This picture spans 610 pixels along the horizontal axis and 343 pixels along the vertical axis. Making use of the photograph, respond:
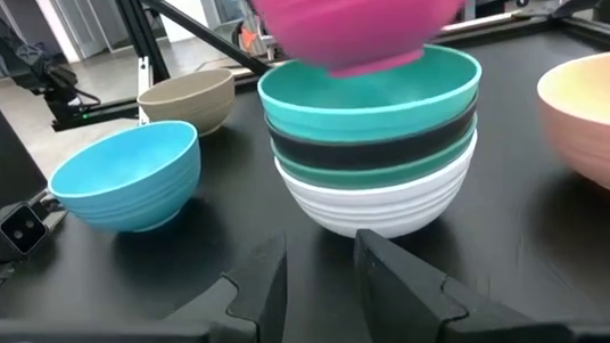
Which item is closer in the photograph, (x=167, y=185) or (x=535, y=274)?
(x=535, y=274)

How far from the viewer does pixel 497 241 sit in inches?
10.76

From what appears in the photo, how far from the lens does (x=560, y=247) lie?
25.7 centimetres

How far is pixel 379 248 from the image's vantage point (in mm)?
90

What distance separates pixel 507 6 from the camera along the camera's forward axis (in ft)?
10.938

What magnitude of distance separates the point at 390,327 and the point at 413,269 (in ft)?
0.044

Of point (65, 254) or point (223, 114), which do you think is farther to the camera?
point (223, 114)

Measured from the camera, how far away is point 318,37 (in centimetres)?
20.7

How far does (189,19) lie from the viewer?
27.14 inches

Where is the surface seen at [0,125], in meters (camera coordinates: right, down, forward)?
(-1.747, -0.262, 1.990)

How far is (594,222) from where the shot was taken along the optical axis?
0.884ft

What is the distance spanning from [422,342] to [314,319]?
0.645 feet

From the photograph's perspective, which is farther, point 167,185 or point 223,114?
point 223,114

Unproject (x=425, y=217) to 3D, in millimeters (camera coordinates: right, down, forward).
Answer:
(81, 31, 250)

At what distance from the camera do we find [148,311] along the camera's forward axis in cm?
28.3

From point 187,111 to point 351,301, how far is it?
37.1 cm

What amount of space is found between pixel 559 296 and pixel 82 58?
6.314 metres

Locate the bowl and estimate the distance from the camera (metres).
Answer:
(357, 15), 0.192 metres
